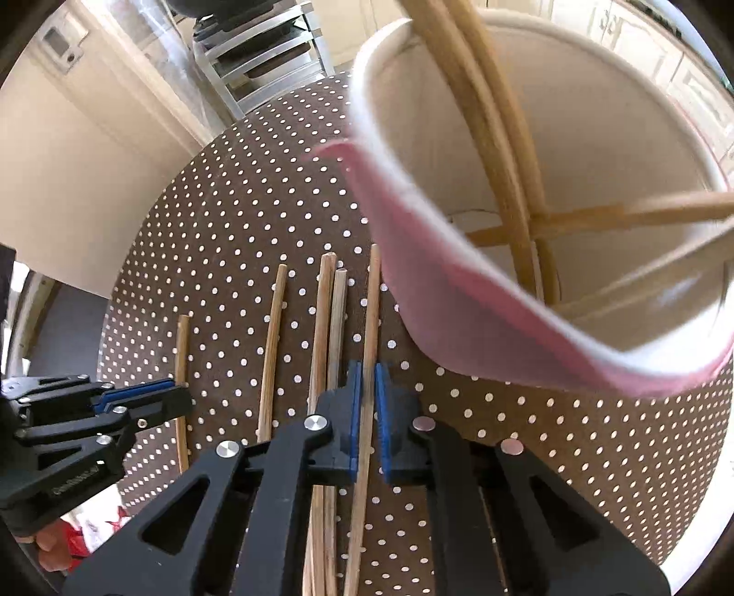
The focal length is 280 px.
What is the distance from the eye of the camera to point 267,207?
18.4 cm

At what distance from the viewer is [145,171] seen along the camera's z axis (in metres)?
0.187

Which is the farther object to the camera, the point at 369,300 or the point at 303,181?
the point at 303,181

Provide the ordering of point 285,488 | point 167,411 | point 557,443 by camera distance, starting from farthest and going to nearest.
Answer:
1. point 167,411
2. point 557,443
3. point 285,488

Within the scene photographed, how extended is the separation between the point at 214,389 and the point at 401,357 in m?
0.122

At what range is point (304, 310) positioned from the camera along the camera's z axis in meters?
0.161

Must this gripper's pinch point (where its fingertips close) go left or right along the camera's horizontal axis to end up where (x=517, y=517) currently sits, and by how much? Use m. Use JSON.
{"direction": "right", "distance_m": 0.033}

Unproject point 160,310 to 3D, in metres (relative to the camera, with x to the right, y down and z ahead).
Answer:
(-0.162, 0.008, 0.182)

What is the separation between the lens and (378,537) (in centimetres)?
11.9

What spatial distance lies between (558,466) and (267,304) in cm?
19.9

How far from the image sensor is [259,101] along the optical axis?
0.540m

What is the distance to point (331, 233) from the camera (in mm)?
170

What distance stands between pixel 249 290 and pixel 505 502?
0.172 metres

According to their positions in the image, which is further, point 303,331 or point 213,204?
point 213,204

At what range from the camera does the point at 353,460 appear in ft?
0.227

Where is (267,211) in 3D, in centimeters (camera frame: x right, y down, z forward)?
(-6.8, -6.2, 18.3)

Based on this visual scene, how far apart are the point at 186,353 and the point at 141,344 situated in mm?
62

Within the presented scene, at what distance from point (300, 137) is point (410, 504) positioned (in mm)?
263

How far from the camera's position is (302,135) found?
19.6 cm

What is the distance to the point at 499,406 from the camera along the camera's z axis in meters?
0.127

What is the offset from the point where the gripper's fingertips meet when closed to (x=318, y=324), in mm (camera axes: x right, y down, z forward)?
(-27, -23, 26)

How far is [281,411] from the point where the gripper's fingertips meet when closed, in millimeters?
60

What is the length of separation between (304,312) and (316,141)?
0.441ft

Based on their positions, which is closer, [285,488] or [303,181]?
[285,488]

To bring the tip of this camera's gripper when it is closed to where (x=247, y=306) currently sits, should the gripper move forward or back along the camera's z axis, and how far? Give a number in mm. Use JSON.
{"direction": "forward", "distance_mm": 39}

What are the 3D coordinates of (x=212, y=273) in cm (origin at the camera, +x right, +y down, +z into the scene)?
(-10.8, -1.9, 17.9)

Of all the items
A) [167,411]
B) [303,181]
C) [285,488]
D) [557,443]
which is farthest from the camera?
[303,181]
